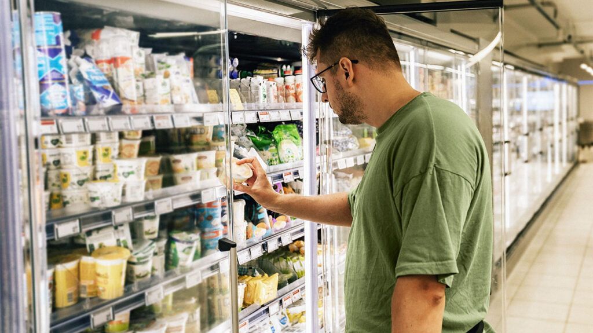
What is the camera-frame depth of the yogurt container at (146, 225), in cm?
166.1
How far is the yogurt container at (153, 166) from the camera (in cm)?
164.1
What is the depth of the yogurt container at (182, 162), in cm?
171.7
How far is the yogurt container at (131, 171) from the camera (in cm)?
156.2
